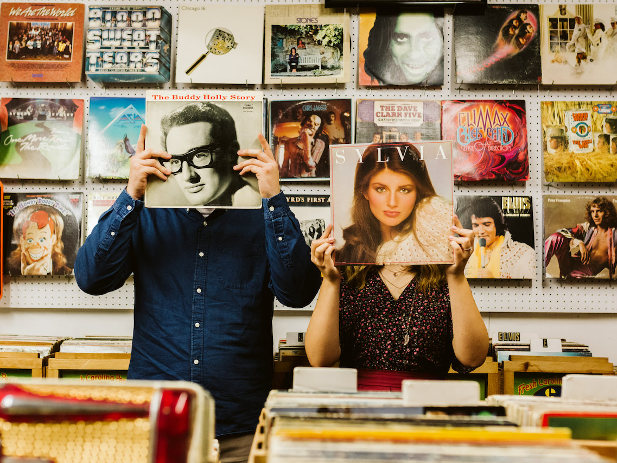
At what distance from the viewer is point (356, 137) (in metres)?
2.71

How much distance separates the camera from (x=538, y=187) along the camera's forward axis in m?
2.71

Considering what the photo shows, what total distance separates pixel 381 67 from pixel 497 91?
0.60 meters

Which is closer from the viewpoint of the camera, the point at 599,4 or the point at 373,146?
the point at 373,146

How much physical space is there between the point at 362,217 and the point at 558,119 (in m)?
1.69

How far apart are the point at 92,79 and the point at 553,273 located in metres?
2.50

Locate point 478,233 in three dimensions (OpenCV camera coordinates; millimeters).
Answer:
(840, 10, 2661)

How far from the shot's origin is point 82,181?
2.76 m

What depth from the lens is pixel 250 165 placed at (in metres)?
1.52

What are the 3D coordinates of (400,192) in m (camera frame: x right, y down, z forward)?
(0.26, -0.11, 1.51)

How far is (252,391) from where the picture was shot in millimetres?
1580

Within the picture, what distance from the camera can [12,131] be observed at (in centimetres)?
275

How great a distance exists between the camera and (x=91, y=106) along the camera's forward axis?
2.73 meters

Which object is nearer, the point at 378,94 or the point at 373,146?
the point at 373,146

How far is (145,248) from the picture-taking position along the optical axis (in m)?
1.65

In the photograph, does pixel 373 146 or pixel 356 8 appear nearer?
pixel 373 146

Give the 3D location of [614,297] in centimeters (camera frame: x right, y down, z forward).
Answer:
(151, 32, 267)

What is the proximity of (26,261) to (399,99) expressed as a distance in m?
2.05

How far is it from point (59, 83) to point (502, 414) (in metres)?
2.71

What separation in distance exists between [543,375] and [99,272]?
1.79 meters

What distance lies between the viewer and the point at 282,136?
2708mm
